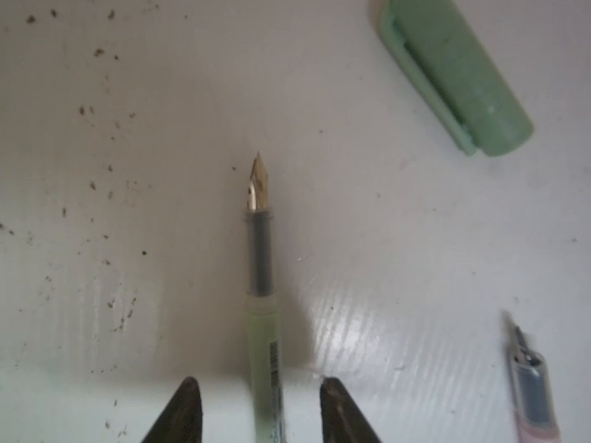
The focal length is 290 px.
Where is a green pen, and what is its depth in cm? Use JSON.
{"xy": [262, 302], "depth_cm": 9.8}
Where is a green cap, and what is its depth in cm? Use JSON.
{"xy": [428, 36], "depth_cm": 7.9}
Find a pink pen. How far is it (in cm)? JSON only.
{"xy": [539, 431], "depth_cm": 10.8}
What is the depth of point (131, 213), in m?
0.09
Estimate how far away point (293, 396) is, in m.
0.11
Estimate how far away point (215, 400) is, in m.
0.11
